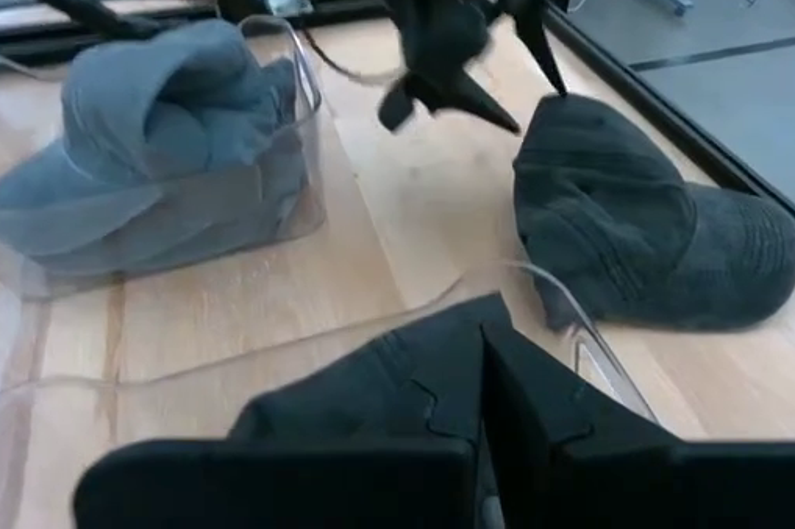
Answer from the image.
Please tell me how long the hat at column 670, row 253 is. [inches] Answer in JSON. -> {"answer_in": 8}
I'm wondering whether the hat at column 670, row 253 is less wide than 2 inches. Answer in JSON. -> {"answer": false}
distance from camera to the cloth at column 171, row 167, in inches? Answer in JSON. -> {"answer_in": 12}
